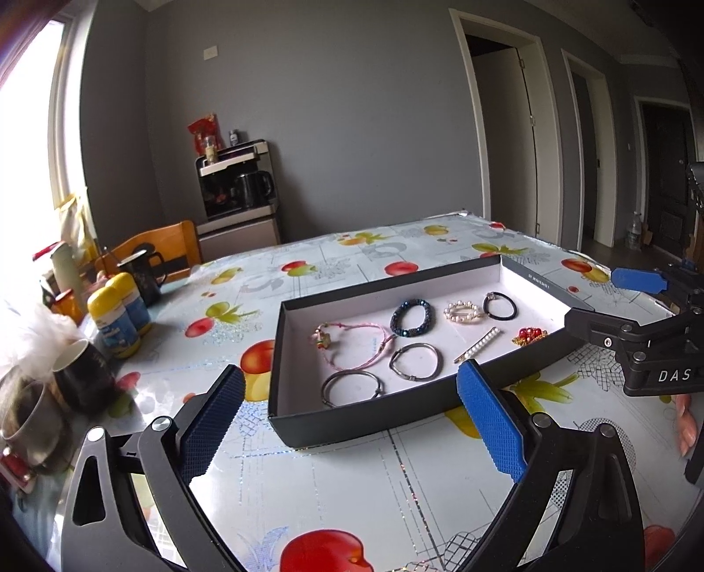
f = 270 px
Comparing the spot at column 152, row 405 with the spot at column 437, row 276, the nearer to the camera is the spot at column 152, row 405.
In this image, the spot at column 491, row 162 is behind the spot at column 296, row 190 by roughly 1.4 feet.
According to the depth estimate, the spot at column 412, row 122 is 4.3 feet from the camera.
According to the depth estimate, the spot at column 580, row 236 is 6.2 feet from the camera.
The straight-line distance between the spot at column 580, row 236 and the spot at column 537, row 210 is 1.8 feet.
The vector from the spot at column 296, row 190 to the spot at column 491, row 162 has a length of 5.1 feet.
